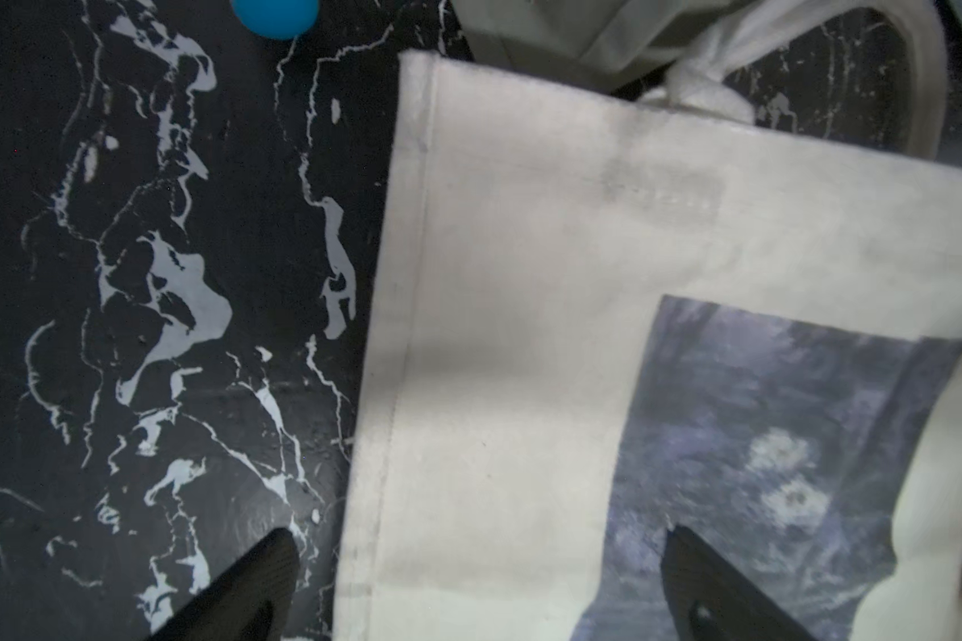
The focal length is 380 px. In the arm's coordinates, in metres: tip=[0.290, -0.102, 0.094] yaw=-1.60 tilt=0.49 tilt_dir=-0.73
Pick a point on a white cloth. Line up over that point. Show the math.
White cloth: at (571, 204)
Going straight down, the gripper lands at: (434, 453)
Offset right in the image ~ 0.045 m
Offset up in the image ~ 0.088 m
Image right, in the arm's axes = (cos(yaw), sin(yaw)) = (cos(-1.60), sin(-1.60)) = (-0.029, -1.000)
Image up, in the arm's axes = (-sin(yaw), cos(yaw)) = (1.000, -0.029)
Move = offset right * image right + offset up * image up = 0.045 * (-0.029, -1.000) + 0.088 * (1.000, -0.029) = (0.087, -0.048) m
Target = tip + move = (0.290, -0.102) + (0.087, -0.048) = (0.377, -0.150) m
Distance to move = sqrt(0.087**2 + (-0.048)**2) = 0.099 m
Lined up to begin with (within 0.02 m)? 0.099 >= 0.02, so no
